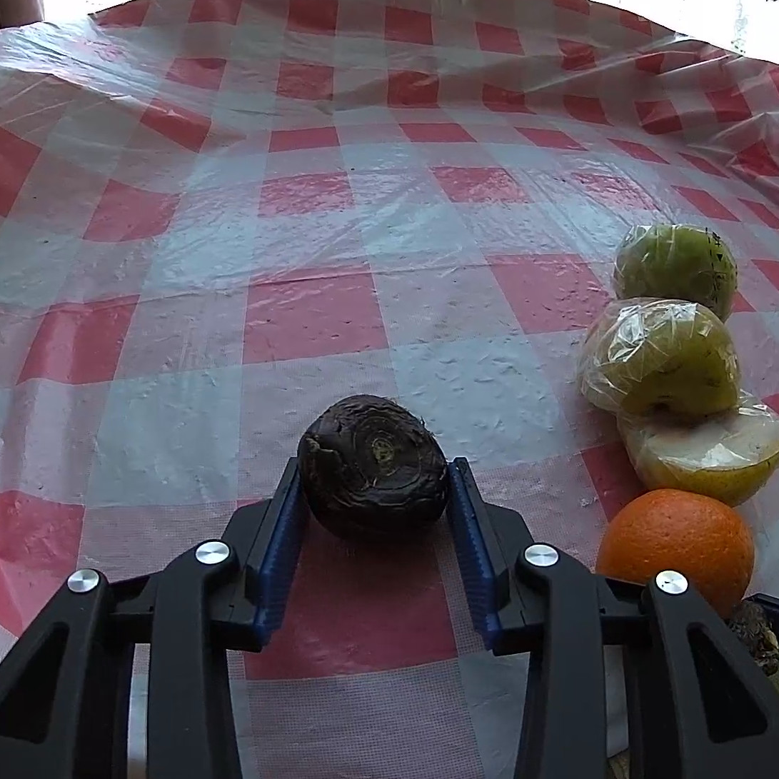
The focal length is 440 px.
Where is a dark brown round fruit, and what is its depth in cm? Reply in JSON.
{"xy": [373, 475], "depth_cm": 10.7}
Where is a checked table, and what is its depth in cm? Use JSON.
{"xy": [163, 247], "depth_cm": 22.0}
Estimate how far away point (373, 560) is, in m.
0.116
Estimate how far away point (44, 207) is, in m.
0.203
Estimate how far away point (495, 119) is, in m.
0.383
